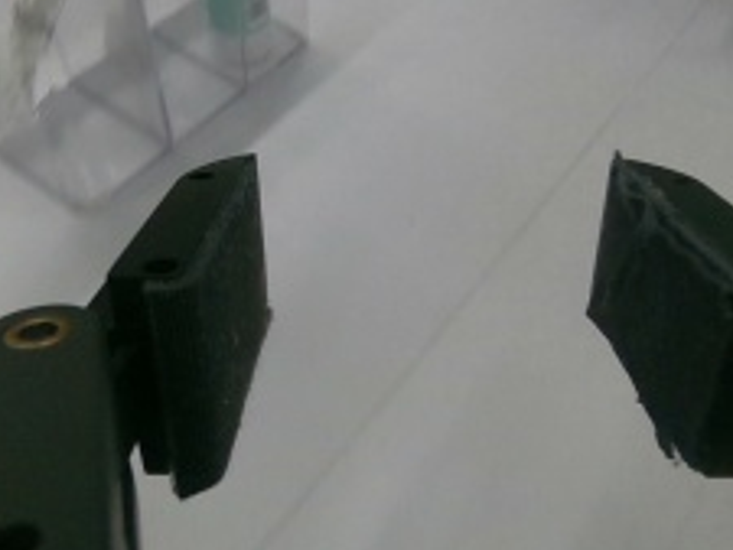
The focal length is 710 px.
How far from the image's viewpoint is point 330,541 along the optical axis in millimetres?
193

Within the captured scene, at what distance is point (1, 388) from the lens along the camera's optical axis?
70 millimetres

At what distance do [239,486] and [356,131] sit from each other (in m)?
0.145

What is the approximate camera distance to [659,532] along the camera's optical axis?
198mm

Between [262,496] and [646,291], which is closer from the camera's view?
[646,291]

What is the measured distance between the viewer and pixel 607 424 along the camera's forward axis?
0.710 feet

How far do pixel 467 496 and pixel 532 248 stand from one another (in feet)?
0.309

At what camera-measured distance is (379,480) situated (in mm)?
203

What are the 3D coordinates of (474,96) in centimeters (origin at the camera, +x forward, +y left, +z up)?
(29.6, -4.5, 7.5)

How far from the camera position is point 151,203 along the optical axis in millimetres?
255

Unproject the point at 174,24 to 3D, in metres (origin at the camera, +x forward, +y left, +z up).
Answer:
(0.235, 0.063, 0.083)

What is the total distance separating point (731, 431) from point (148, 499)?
15.9 centimetres

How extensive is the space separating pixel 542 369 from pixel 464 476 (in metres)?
0.045

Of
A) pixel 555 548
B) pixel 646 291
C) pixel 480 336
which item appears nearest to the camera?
pixel 646 291

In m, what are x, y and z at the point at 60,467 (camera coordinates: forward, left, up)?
(0.061, 0.026, -0.017)

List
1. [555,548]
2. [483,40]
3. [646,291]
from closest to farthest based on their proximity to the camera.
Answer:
[646,291] < [555,548] < [483,40]

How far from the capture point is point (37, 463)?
0.202 ft

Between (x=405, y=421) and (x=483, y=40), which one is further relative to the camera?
(x=483, y=40)

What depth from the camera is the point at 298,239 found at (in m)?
0.249

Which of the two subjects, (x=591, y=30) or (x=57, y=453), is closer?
(x=57, y=453)

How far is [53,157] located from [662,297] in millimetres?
199

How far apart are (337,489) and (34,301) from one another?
115 mm

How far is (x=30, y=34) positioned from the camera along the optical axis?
0.634ft
